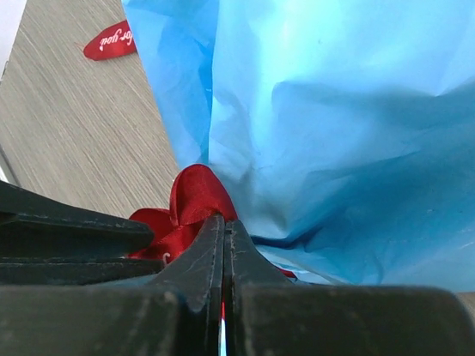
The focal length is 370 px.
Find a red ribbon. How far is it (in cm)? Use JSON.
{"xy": [112, 45], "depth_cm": 29.5}
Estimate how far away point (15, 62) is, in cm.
41.9
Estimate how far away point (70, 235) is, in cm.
13.1
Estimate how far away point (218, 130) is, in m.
0.140
